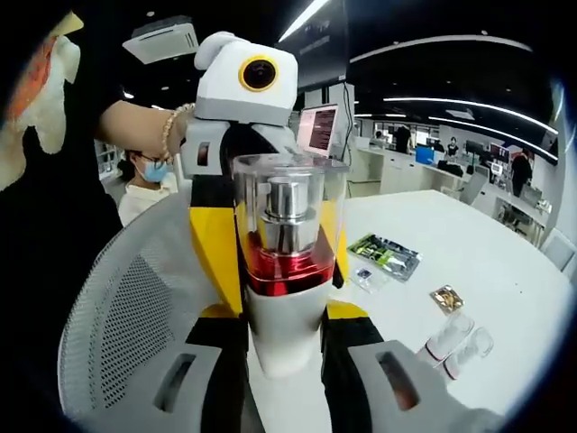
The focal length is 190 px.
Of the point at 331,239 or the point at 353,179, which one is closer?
the point at 331,239

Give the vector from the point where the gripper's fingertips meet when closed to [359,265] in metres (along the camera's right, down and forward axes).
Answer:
(0.138, 0.043, 0.230)

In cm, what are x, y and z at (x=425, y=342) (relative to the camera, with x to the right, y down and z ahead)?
(20.4, 18.2, 17.4)

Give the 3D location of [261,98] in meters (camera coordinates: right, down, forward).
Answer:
(-0.017, -0.085, 0.118)

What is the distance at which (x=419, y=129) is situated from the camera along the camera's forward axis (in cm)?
454.4

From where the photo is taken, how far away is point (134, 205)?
51.7 centimetres

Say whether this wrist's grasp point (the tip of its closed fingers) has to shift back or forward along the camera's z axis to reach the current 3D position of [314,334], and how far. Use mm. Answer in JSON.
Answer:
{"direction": "back", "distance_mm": 39}

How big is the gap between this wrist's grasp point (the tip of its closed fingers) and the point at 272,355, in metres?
0.051

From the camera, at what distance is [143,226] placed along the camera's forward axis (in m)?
0.209

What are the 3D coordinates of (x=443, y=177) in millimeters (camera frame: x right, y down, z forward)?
(2252, -572, 1996)

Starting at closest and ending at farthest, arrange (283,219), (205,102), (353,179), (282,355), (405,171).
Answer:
(283,219)
(282,355)
(205,102)
(405,171)
(353,179)

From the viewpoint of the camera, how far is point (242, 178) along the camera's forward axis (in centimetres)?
6.3

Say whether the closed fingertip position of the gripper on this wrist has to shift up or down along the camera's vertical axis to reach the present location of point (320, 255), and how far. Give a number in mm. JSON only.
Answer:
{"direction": "up", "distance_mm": 41}

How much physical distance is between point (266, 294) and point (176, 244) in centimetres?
25.3

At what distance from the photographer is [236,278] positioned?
78mm

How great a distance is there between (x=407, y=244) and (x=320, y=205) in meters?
0.473

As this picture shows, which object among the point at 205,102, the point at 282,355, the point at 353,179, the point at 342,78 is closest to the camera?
the point at 282,355

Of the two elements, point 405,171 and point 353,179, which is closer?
point 405,171

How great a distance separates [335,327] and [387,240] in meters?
0.430

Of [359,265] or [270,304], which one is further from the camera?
[359,265]

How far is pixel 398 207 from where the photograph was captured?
2.131 ft

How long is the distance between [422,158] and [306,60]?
97.00 inches

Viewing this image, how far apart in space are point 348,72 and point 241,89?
1.751ft

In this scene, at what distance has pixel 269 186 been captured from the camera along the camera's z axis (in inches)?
2.34

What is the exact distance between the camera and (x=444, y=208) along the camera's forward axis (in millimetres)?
635

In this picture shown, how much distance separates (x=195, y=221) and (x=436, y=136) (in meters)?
6.646

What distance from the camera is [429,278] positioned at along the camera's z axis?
11.63 inches
